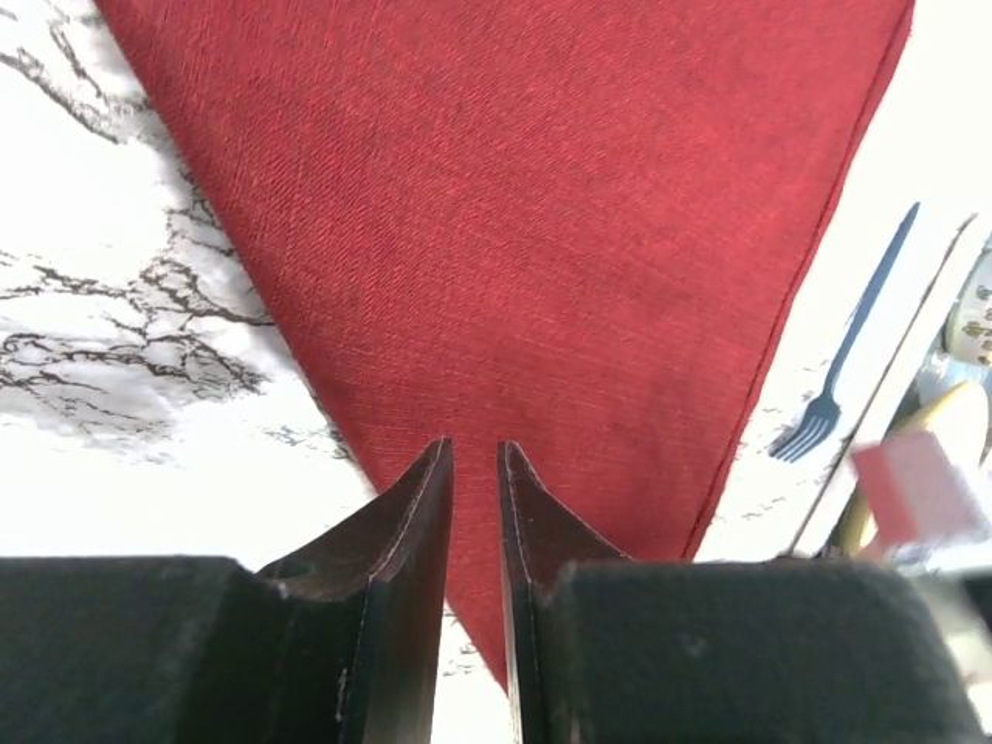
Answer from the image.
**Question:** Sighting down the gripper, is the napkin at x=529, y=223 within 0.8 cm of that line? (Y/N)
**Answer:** N

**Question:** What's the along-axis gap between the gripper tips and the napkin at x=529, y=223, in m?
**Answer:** 0.082

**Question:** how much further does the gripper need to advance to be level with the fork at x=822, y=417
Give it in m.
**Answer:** 0.141

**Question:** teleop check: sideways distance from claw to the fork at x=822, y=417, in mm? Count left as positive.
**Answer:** -207

